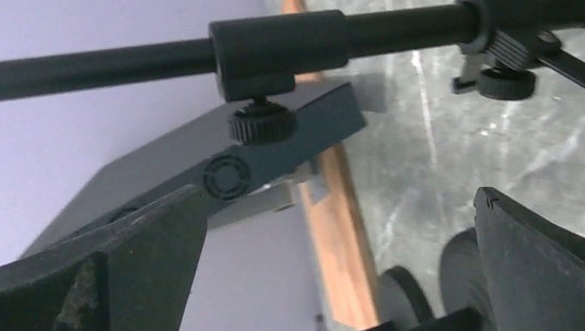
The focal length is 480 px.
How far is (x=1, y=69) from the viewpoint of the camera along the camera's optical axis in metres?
0.13

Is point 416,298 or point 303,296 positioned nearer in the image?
point 416,298

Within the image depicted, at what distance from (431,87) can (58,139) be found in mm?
665

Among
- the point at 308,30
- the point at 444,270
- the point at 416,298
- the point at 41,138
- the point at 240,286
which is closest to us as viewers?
the point at 308,30

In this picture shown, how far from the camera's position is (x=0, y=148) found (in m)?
0.79

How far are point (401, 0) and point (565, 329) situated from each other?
306 millimetres

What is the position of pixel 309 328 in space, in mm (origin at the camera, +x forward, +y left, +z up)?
(917, -36, -306)

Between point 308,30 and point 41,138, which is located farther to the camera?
point 41,138

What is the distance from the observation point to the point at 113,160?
0.83 m

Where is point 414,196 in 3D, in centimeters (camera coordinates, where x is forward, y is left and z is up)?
(39.2, -10.3, -2.6)

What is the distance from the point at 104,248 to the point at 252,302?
0.82 metres

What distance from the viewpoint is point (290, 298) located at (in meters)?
0.90

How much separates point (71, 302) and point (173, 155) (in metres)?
0.43

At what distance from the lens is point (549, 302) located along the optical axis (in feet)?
0.28

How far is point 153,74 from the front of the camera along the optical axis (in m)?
0.14

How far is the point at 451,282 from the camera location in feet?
1.05

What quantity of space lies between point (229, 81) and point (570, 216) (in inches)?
7.21

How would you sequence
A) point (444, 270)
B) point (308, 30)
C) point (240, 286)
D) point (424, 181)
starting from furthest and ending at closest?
point (240, 286)
point (424, 181)
point (444, 270)
point (308, 30)

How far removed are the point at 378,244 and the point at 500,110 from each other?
0.27 metres

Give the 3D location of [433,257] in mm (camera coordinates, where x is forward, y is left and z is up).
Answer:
(382, -116, -75)

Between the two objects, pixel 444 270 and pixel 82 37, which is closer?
pixel 444 270

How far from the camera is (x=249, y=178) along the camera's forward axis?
1.312 feet

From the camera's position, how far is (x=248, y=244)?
87.7 cm
